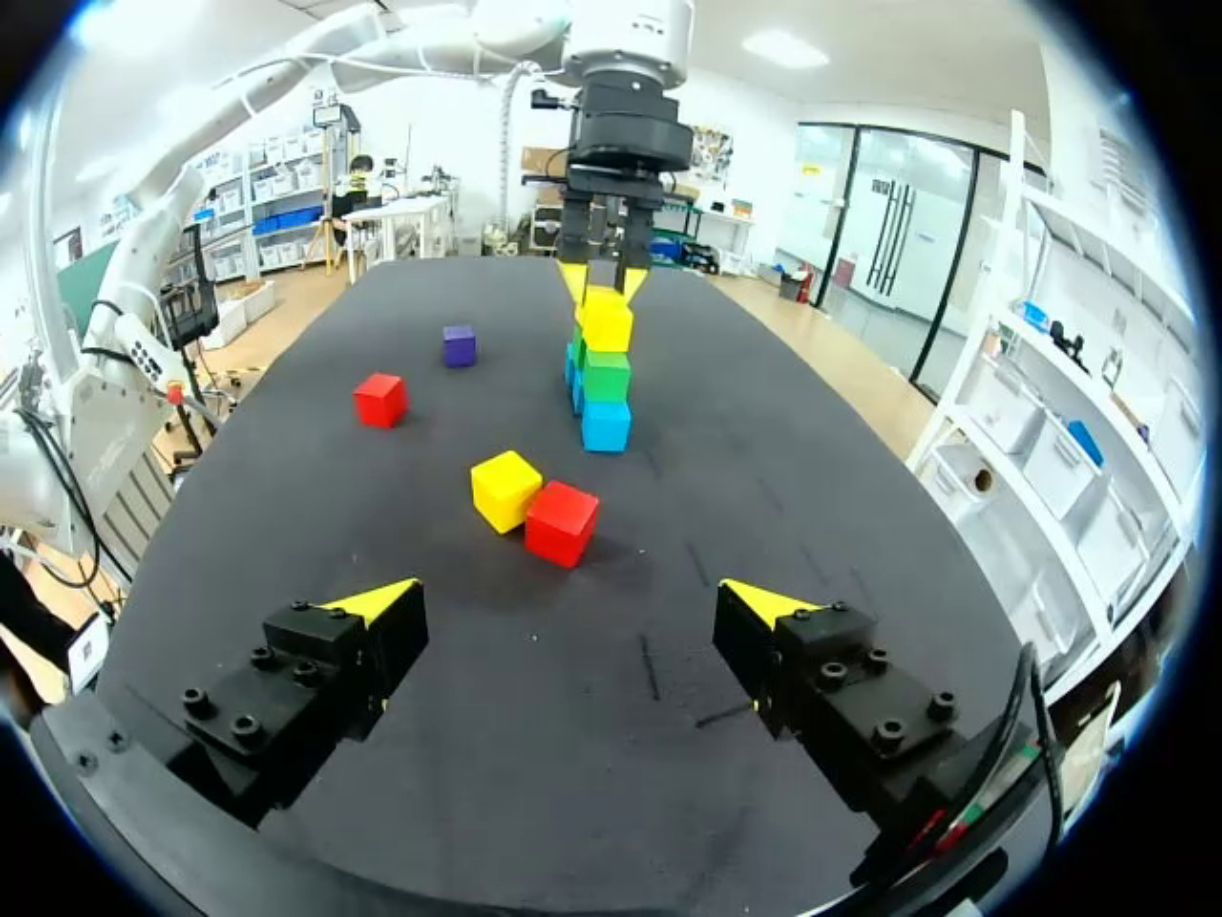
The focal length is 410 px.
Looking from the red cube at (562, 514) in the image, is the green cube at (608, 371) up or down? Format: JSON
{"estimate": "up"}
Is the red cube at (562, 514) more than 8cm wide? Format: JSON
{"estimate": false}
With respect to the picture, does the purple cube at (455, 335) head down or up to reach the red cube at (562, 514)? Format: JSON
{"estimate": "down"}
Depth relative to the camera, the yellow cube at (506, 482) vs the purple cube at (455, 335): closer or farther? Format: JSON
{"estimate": "closer"}
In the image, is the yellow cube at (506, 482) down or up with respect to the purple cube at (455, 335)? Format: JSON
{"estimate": "down"}
